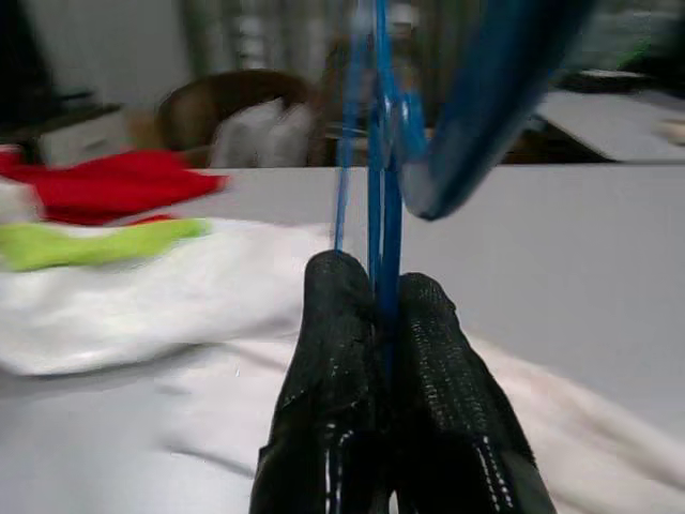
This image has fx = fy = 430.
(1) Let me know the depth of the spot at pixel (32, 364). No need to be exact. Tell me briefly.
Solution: Looks like 27 cm.
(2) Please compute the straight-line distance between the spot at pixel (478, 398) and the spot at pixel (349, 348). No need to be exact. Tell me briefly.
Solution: About 2 cm, straight-line.
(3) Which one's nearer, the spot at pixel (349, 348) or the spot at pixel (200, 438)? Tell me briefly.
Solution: the spot at pixel (349, 348)
